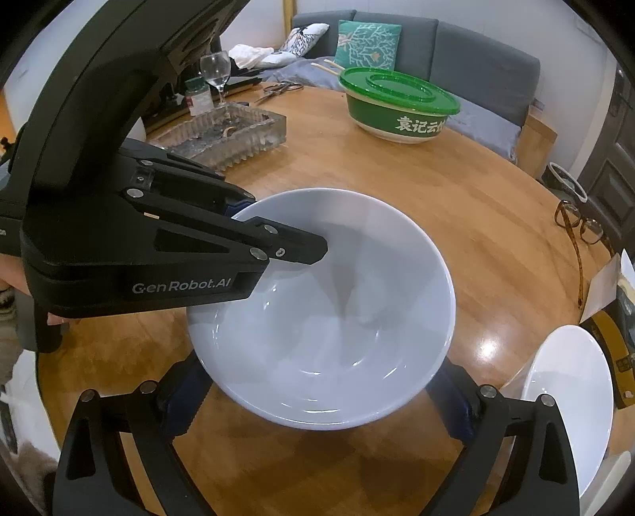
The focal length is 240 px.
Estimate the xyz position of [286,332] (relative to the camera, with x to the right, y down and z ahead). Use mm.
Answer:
(-17, 35, 133)

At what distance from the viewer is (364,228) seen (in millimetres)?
136

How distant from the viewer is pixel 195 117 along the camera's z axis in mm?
279

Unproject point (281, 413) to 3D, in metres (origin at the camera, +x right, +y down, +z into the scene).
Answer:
(-0.012, 0.050, 0.074)

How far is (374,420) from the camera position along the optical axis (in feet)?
0.229

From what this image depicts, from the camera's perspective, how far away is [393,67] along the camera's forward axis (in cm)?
102.2

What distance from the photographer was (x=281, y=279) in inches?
5.76

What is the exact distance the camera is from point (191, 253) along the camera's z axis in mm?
63

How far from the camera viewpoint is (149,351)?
13.8cm

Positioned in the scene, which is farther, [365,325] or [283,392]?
[365,325]

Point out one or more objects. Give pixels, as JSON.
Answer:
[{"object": "wine glass", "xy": [216, 68]}]

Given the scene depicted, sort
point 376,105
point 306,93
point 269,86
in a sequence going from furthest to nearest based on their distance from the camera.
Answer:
1. point 269,86
2. point 306,93
3. point 376,105

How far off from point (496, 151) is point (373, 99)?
2.161ft

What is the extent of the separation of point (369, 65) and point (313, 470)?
1.640 metres

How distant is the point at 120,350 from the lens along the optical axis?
0.446 ft

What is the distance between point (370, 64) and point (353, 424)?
63.45 inches

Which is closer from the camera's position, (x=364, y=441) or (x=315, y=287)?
(x=364, y=441)

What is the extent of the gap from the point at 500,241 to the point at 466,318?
10.6 cm
